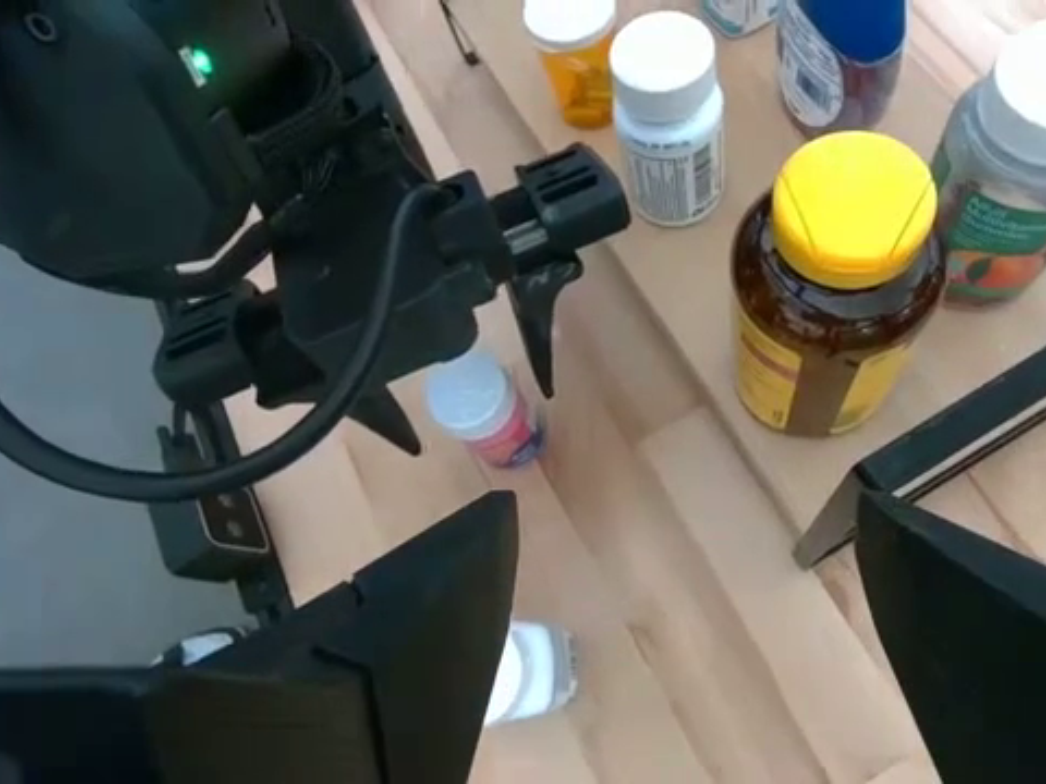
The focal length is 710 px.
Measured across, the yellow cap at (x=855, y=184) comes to 1.8 inches.
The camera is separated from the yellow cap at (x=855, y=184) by 8.2 inches.
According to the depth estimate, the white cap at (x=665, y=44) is 11.4 inches from the camera.
